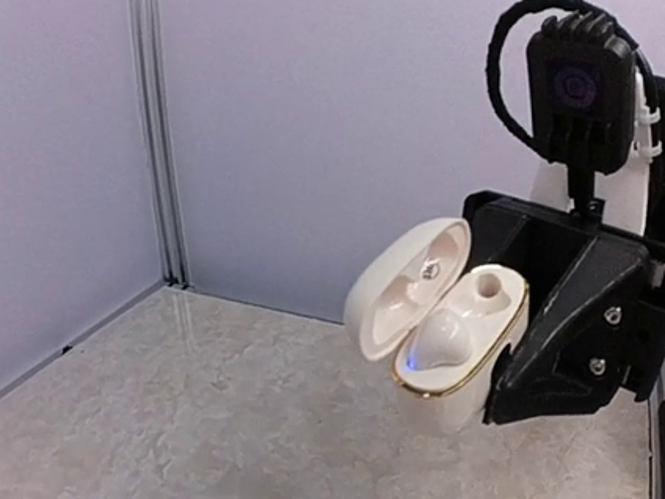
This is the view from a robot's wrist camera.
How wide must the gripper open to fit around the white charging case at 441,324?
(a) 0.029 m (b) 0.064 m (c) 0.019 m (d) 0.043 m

(d)

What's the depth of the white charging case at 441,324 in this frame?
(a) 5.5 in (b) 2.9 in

(a)

